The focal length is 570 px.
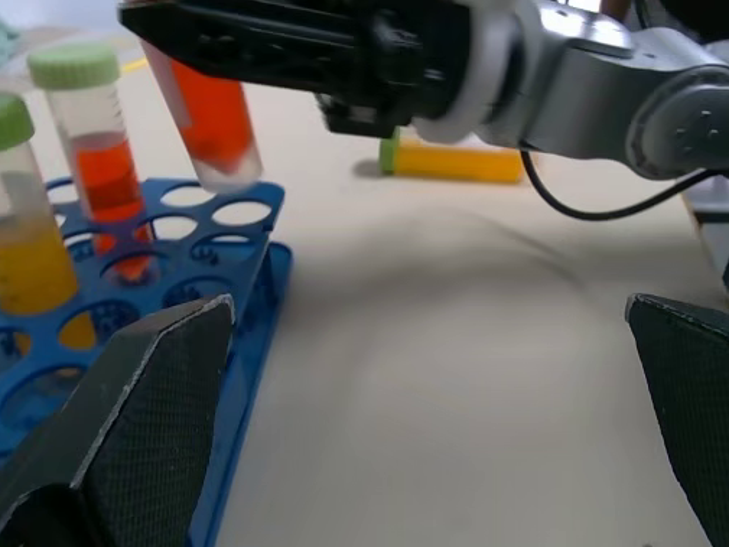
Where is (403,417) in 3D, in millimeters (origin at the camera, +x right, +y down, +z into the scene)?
(15, 57, 221)

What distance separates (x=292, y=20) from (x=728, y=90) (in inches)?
7.03

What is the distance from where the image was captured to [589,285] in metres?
0.295

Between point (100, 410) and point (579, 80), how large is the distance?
0.213 metres

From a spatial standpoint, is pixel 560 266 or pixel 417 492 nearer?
pixel 417 492

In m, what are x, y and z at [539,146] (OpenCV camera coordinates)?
(0.075, -0.055, 0.240)

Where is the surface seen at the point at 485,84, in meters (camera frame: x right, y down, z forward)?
(0.044, -0.069, 0.203)

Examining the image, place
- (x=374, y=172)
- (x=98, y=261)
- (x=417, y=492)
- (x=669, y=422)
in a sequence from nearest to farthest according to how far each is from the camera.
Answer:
1. (x=669, y=422)
2. (x=417, y=492)
3. (x=98, y=261)
4. (x=374, y=172)

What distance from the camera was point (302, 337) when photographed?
0.261 m

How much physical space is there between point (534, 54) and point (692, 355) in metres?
0.164

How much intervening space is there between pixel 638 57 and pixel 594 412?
14.6 centimetres

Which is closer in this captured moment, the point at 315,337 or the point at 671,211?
the point at 315,337

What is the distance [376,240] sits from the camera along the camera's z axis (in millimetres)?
329

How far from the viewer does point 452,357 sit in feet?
0.819

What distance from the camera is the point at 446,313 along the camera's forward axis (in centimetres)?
27.5

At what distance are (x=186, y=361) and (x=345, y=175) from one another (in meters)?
0.330

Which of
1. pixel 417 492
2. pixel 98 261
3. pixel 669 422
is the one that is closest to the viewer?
pixel 669 422

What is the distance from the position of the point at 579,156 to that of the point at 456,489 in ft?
0.488

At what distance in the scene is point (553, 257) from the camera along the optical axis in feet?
1.037

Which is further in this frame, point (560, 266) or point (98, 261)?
point (560, 266)

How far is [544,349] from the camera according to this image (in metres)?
0.254

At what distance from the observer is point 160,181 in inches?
11.62

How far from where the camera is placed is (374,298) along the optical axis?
0.935ft
